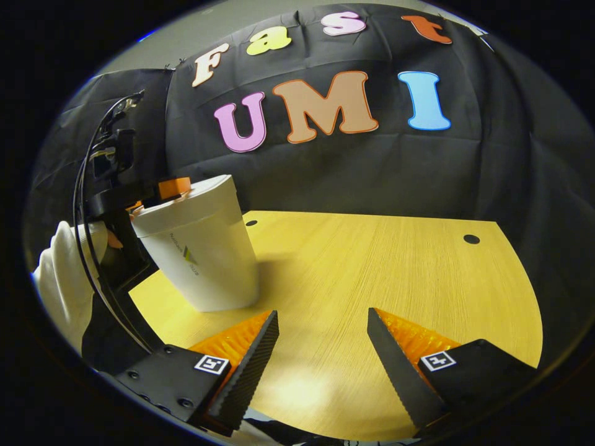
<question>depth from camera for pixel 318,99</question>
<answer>about 61.5 cm</answer>
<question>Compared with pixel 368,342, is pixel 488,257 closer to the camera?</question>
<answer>no</answer>
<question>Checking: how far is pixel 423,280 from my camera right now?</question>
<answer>about 35.2 cm</answer>
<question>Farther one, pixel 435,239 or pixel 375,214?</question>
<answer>pixel 375,214</answer>
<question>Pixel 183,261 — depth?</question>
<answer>about 30.6 cm</answer>
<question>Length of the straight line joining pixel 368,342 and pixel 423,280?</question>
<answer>about 19.9 cm</answer>
